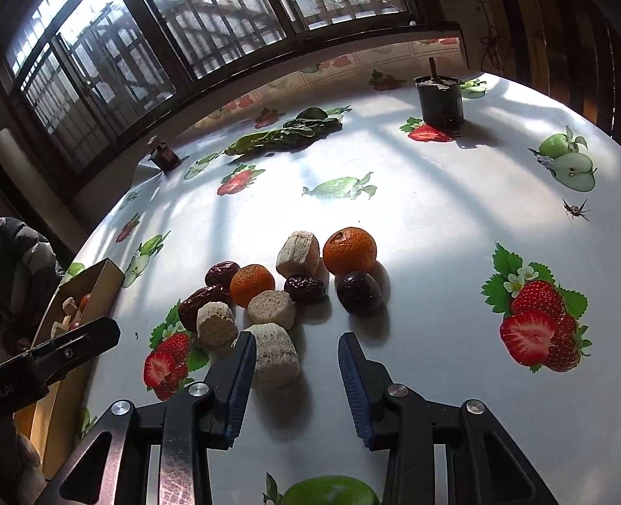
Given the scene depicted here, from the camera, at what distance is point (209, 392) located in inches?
2.91

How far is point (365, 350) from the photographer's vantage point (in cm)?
14.1

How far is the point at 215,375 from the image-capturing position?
0.282 feet

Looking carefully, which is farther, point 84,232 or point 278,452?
point 84,232

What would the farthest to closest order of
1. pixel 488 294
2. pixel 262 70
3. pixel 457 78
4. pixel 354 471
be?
pixel 262 70, pixel 457 78, pixel 488 294, pixel 354 471

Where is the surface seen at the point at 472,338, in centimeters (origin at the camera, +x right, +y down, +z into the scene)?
(8.9, 4.5, 12.1)

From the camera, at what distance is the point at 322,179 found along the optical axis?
0.913 ft

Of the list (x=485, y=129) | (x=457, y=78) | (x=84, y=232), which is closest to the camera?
(x=485, y=129)

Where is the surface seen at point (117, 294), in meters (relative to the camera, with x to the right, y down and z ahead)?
(-0.255, 0.053, 0.284)

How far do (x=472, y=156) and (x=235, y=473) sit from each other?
326 mm

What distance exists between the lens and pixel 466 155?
229 mm

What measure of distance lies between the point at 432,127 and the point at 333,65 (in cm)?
32.3

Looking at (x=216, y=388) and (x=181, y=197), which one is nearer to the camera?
(x=216, y=388)

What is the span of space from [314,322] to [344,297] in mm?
28

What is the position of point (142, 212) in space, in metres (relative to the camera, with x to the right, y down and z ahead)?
(-0.333, -0.085, 0.453)

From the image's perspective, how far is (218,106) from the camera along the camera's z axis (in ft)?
3.618

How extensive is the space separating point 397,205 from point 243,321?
153mm

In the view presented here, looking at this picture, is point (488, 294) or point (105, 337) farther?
point (488, 294)

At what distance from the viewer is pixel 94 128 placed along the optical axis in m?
1.280

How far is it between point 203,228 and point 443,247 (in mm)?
254

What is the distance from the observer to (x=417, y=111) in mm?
333

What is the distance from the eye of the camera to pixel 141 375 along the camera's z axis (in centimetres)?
17.8

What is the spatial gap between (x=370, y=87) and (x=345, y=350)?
54.9 cm
